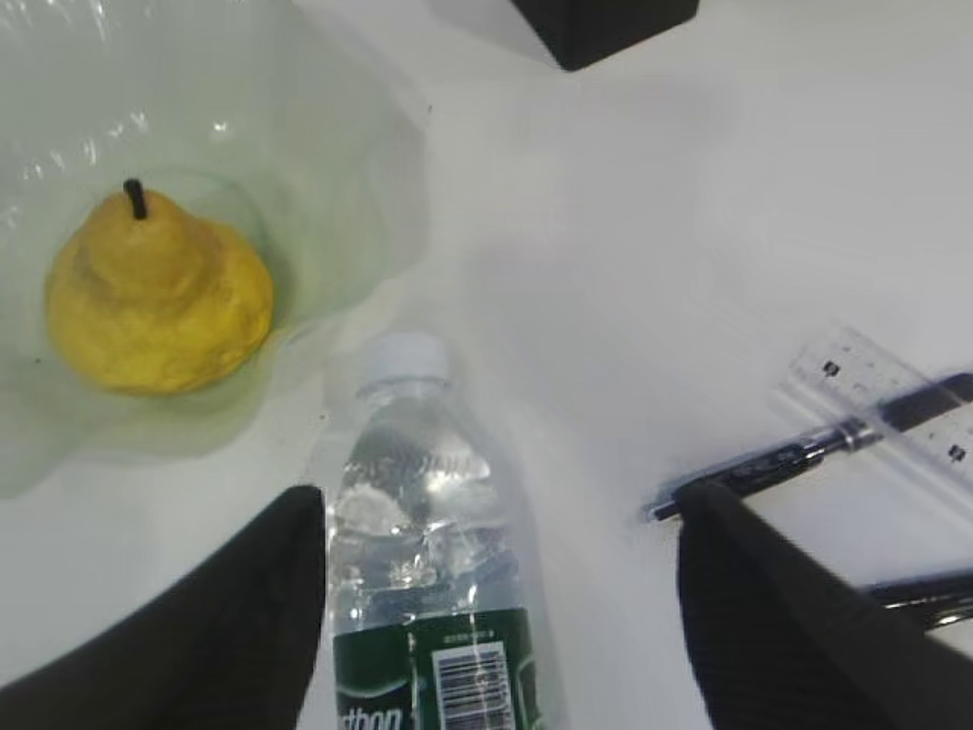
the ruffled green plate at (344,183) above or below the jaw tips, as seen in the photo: above
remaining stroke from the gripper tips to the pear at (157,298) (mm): 122
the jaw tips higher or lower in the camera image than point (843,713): higher
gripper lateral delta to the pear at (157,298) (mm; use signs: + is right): -106
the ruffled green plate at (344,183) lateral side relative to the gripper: left
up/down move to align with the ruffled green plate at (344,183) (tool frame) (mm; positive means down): -24
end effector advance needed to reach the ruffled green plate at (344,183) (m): 0.20
